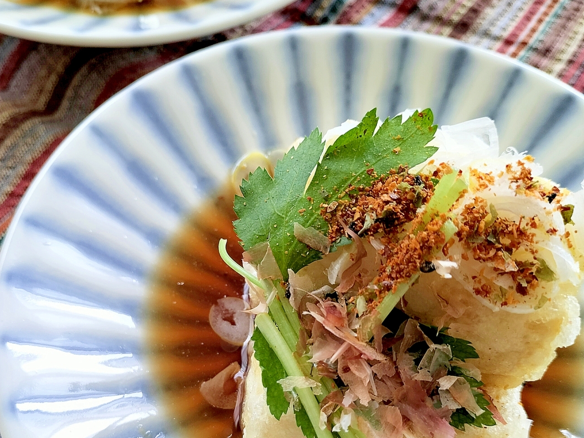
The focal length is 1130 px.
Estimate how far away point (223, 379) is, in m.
0.249
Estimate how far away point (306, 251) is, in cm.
20.9
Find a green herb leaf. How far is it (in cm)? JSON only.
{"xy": [280, 206], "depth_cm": 21.7}
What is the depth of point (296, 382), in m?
0.206
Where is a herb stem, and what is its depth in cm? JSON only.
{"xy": [305, 397], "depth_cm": 20.9}
